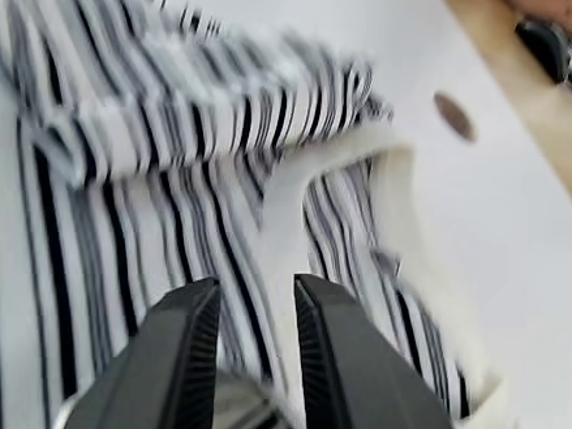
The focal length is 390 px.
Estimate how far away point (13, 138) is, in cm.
12.1
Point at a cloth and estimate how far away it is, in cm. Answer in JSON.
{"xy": [81, 149], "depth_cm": 12.1}
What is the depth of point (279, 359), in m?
0.133
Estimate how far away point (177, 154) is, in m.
0.139
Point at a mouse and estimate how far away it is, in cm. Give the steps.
Pixel: (543, 38)
Edge pixels: (528, 18), (567, 67)
Apparent size = √((567 − 528)² + (67 − 18)²) = 63 px
Physical size ≈ 8.0 cm
Depth = focal length × physical size ÷ apparent size = 390 × 8.0 ÷ 63 = 49.5 cm
